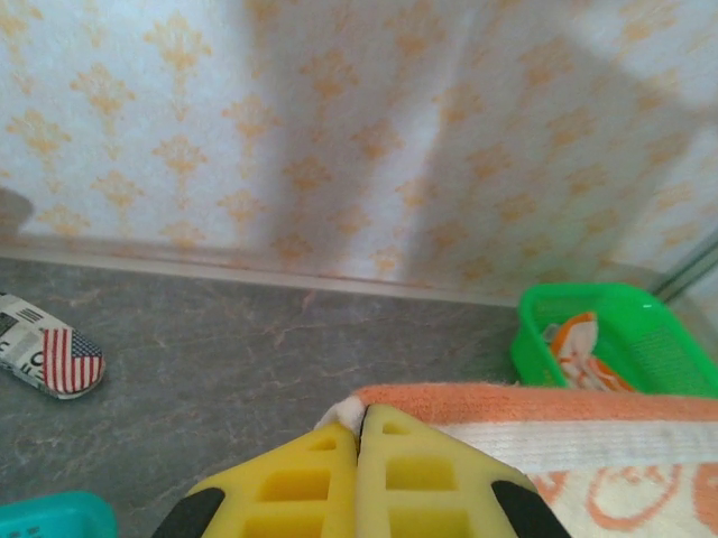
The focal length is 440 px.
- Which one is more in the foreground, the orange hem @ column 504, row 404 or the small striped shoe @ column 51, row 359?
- The orange hem.
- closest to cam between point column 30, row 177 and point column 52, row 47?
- Point column 52, row 47.
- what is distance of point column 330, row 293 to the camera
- ~62.8 centimetres.
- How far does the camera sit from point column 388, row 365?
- ~57.2 centimetres.
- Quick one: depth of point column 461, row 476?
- ~6.6 centimetres.
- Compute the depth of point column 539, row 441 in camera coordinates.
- ~12.6 centimetres.
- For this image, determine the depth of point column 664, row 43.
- ~44.2 centimetres.
